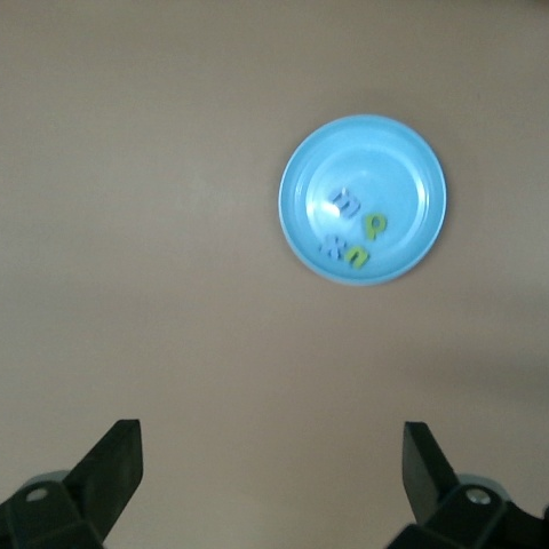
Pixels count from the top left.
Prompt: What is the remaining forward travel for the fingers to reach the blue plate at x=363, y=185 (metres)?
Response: Along the tool axis, the blue plate at x=363, y=185 sits beyond the tool tip by 0.393 m.

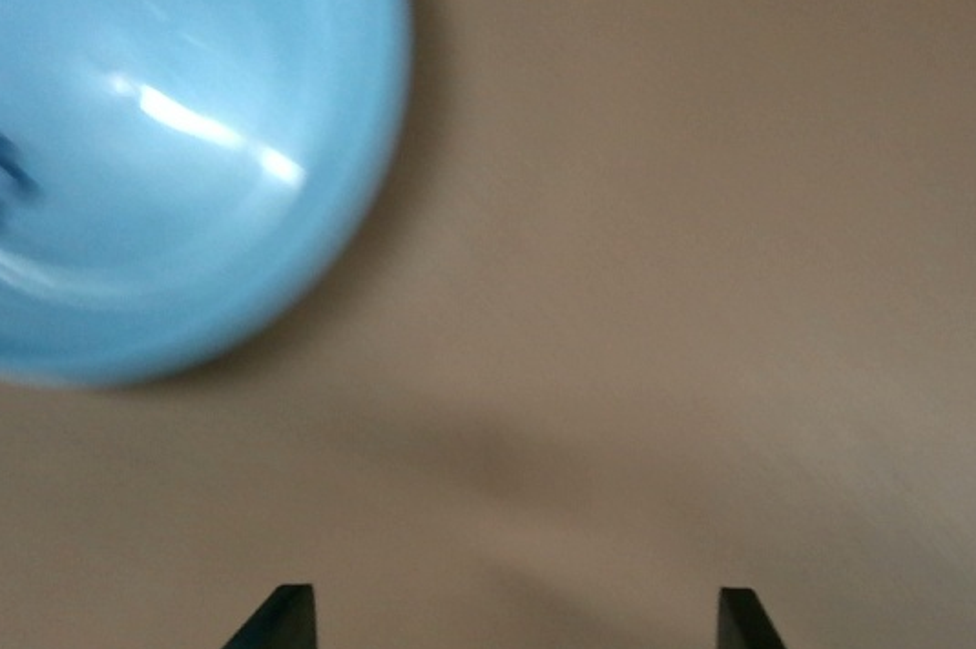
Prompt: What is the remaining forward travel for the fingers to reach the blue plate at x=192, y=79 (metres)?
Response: Along the tool axis, the blue plate at x=192, y=79 sits beyond the tool tip by 0.063 m.

